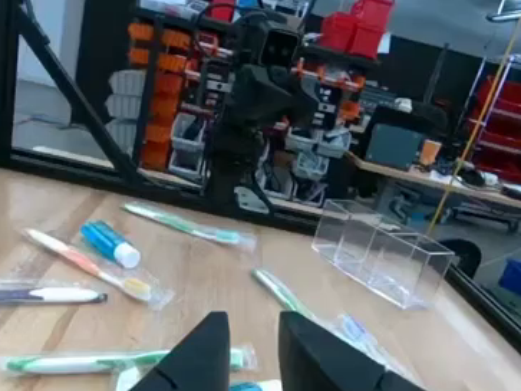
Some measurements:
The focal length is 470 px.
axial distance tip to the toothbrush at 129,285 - 12.9 in.
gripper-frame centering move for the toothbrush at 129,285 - Left: 3.6 in, then down: 5.6 in.
